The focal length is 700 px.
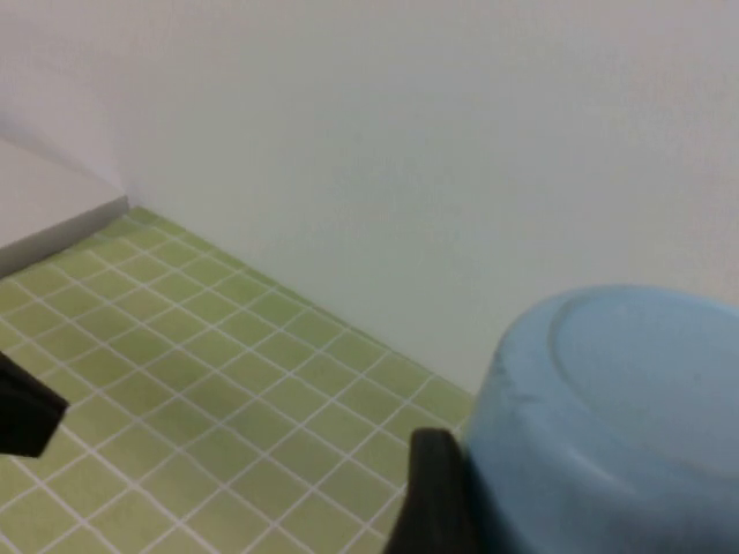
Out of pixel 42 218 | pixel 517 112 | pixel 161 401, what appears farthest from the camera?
pixel 42 218

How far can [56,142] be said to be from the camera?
711mm

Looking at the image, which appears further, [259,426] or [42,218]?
[42,218]

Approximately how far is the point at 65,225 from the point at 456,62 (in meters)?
0.403

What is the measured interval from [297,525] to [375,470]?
0.070 m

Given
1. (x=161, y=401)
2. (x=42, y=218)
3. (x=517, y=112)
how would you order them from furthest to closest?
(x=42, y=218)
(x=161, y=401)
(x=517, y=112)

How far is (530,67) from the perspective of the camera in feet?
1.369

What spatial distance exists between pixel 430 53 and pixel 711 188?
18.7 centimetres

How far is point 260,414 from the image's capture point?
1.672 ft

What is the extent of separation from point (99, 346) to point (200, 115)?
20.6 cm

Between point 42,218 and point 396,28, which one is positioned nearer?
point 396,28

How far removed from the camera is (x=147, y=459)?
469mm

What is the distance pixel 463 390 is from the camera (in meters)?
0.556

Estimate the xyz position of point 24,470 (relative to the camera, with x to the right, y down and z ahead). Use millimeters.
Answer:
(-216, 119, 454)

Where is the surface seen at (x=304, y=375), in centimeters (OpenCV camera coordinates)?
(-4.4, 7.0, 54.8)

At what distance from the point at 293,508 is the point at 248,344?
0.525ft

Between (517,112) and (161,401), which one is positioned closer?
(517,112)

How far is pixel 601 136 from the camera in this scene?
16.29 inches

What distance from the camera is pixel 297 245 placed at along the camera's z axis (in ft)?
1.996

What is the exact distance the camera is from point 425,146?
483 mm

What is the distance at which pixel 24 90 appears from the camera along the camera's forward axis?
2.271 feet

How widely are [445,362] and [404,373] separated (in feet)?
0.124

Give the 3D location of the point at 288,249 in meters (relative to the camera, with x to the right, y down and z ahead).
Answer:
(-0.064, -0.033, 0.618)
